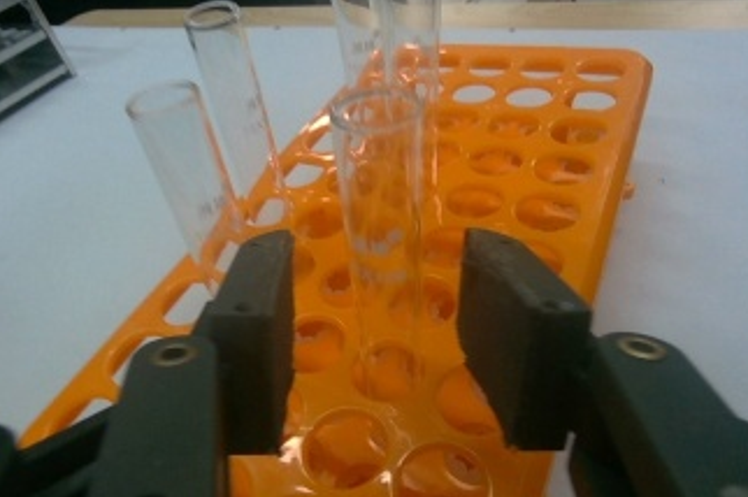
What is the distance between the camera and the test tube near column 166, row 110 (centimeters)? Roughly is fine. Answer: About 10 centimeters
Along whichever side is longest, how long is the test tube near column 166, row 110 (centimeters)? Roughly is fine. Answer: About 4 centimeters
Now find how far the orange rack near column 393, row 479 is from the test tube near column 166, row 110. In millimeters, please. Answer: About 88 millimeters
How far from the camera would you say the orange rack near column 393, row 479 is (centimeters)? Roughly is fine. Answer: About 10 centimeters
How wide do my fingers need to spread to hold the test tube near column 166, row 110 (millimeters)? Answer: About 15 millimeters
